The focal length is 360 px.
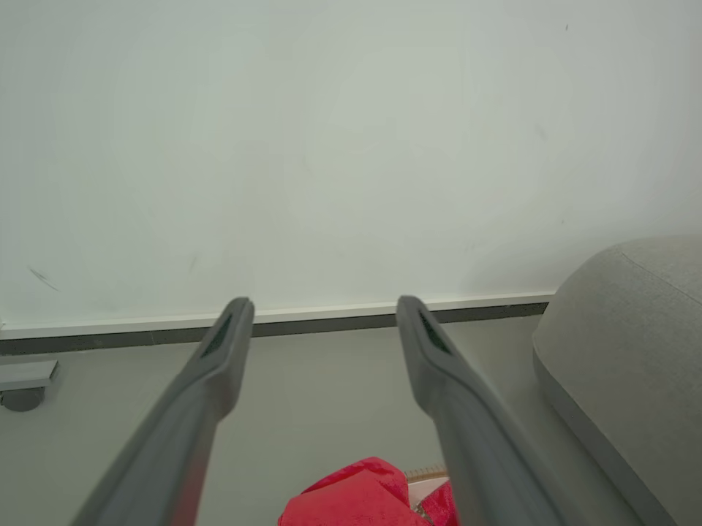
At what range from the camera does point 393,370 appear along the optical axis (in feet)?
2.390

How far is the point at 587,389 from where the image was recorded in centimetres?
54.8

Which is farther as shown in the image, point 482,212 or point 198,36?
point 482,212

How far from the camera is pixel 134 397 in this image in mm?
590

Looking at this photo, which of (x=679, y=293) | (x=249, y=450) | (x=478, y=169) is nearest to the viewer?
(x=679, y=293)

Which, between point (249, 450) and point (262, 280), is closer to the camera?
point (249, 450)

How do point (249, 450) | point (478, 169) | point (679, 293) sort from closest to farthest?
point (679, 293)
point (249, 450)
point (478, 169)

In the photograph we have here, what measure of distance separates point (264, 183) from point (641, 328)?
574 mm

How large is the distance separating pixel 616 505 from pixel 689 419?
0.220m

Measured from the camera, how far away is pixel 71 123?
1.552 feet

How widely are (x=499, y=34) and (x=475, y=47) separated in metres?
0.039

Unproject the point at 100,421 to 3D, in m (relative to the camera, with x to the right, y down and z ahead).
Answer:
(-0.418, 0.266, 0.542)

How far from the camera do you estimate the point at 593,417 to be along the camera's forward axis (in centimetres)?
53.8

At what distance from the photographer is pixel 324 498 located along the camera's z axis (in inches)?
14.17

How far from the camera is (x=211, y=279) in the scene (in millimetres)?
658

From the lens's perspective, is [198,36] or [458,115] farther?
[458,115]

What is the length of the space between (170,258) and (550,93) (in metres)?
0.717

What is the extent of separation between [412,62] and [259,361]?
1.948 ft

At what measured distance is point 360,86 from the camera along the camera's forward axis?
55.5 cm

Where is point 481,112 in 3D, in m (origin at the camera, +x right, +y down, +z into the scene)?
(0.218, -0.252, 0.625)

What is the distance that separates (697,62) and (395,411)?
838 millimetres

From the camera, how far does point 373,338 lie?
2.630 ft

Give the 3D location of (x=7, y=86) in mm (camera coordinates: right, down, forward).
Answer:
(-461, -241, 430)
